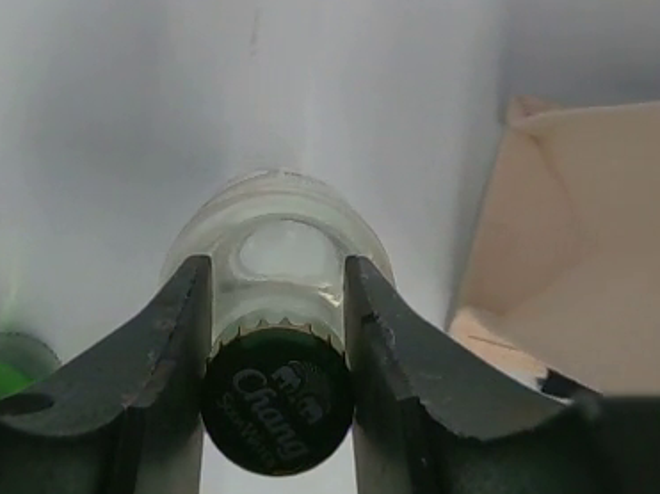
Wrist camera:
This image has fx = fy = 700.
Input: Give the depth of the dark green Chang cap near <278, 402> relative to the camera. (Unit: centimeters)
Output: 12.1
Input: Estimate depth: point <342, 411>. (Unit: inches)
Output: 4.9
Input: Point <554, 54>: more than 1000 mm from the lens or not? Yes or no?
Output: No
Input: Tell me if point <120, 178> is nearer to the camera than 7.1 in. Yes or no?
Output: No
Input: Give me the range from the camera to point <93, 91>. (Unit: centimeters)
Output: 35.2
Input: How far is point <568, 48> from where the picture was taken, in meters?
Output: 0.406
